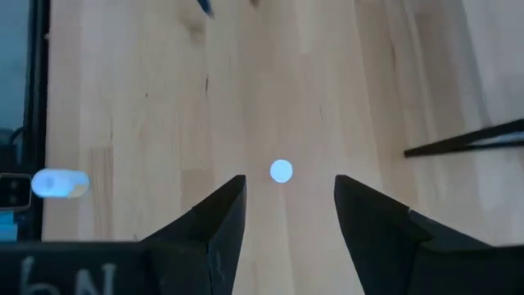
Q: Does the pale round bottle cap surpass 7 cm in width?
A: Nope
